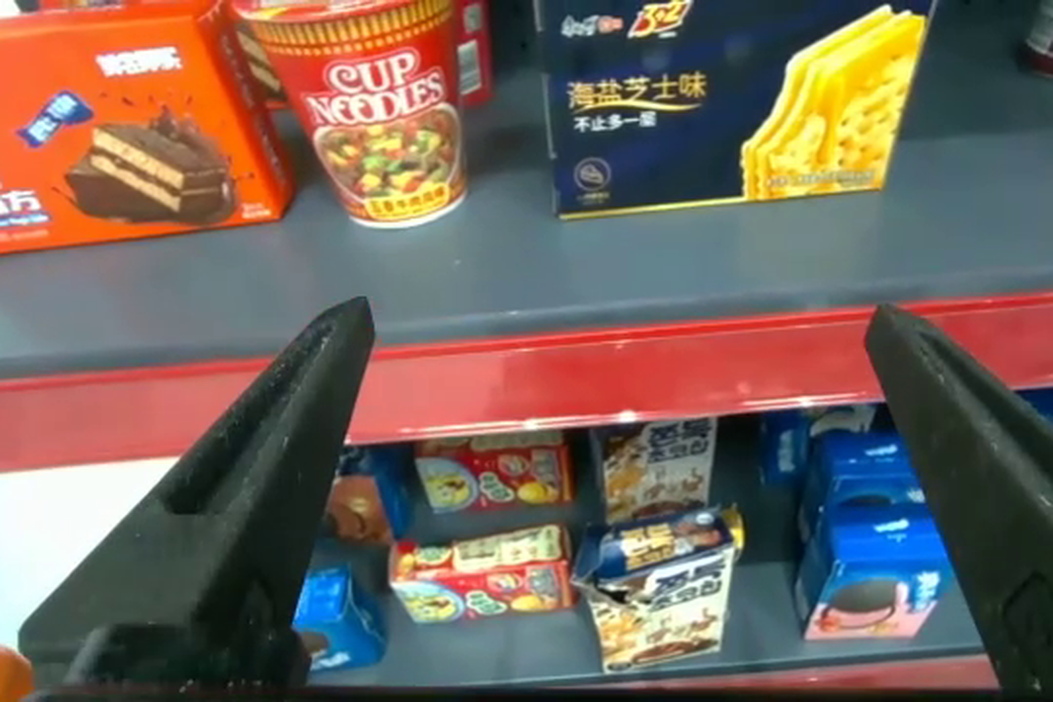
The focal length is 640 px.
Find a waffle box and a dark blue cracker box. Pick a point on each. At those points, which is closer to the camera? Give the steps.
Waffle box: at (728, 100), depth ≈ 28.3 cm
Dark blue cracker box: at (874, 568), depth ≈ 50.0 cm
Compare the depths: 28.3 < 50.0
Closer: waffle box
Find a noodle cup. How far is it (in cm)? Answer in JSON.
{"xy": [363, 51], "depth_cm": 25.6}
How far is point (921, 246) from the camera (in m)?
0.29
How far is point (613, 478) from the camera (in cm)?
60.6
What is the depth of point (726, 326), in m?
0.26
